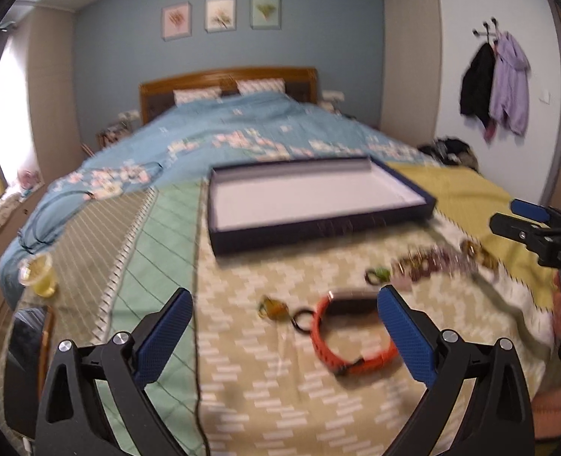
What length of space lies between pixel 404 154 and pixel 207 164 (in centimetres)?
78.4

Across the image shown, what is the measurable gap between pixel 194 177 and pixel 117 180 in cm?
42.0

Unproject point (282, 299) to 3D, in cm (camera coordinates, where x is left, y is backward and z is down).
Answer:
(-0.1, -19.0, 6.0)

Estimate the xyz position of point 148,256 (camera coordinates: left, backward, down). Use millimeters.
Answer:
(148, -228, 32)

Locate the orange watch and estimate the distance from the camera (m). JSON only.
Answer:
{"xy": [352, 328], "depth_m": 0.164}

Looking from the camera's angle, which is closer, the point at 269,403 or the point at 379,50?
the point at 269,403

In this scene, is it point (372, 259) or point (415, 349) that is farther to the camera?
point (372, 259)

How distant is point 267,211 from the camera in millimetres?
303

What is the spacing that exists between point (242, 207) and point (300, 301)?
6.65 inches

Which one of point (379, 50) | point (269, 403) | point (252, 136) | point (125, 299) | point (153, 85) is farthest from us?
point (379, 50)

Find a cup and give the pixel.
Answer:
[39,274]

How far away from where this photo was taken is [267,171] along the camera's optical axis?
0.386m

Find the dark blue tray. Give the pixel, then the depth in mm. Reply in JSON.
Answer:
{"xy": [319, 230], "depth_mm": 248}

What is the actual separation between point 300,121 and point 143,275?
1.366 m

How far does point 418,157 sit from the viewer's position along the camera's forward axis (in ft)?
2.727

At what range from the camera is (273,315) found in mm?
174

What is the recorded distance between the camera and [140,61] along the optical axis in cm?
157.7

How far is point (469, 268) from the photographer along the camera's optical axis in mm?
202

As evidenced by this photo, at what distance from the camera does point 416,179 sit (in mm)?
405

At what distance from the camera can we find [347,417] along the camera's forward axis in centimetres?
10.4
